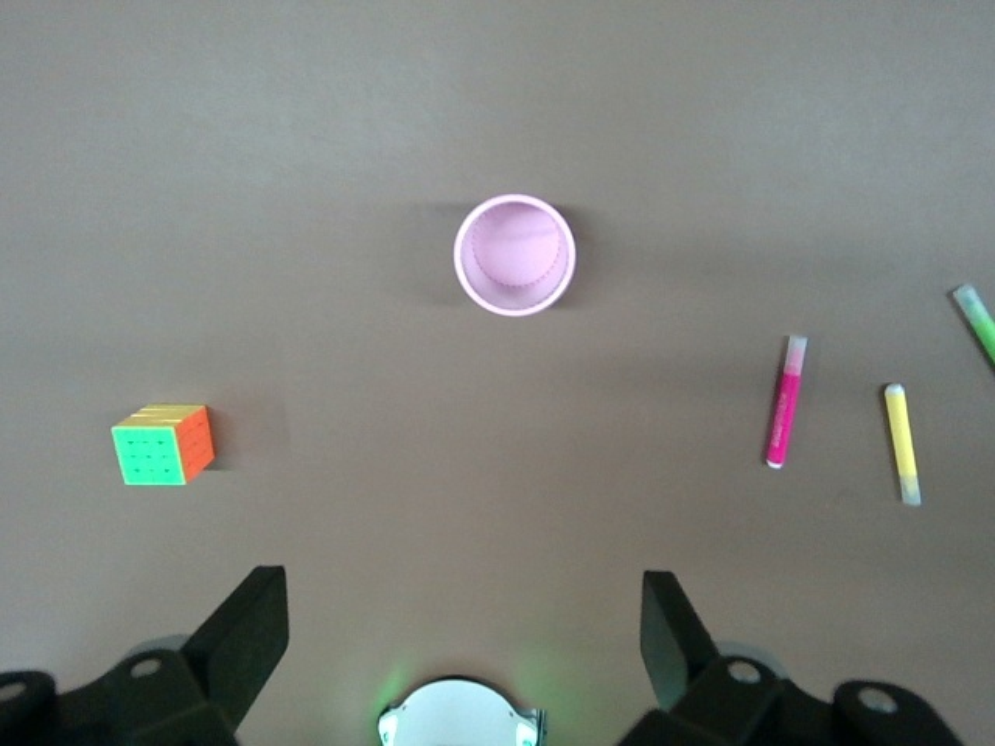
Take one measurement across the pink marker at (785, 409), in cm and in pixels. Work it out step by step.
Real span: about 13.1 cm
Edges: (774, 468), (799, 337)
Span in the image = sqrt((799 - 774)^2 + (468 - 337)^2) = 133 px
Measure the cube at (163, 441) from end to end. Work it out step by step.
Real span: about 7.9 cm
Edges: (163, 404), (163, 484)
Span in the image = 484 - 404 = 80 px
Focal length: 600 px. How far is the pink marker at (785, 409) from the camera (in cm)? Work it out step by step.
Depth = focal length * real span / span in the image = 600 * 13.1 / 133 = 59.1 cm
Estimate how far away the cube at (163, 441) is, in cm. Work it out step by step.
Depth = focal length * real span / span in the image = 600 * 7.9 / 80 = 59.2 cm
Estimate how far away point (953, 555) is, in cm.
62.3
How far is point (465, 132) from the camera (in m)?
0.51
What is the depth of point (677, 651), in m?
0.12
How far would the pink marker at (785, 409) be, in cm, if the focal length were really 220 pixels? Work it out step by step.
Depth = focal length * real span / span in the image = 220 * 13.1 / 133 = 21.7 cm
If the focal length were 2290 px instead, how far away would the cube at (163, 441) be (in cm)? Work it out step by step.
Depth = focal length * real span / span in the image = 2290 * 7.9 / 80 = 226.1 cm
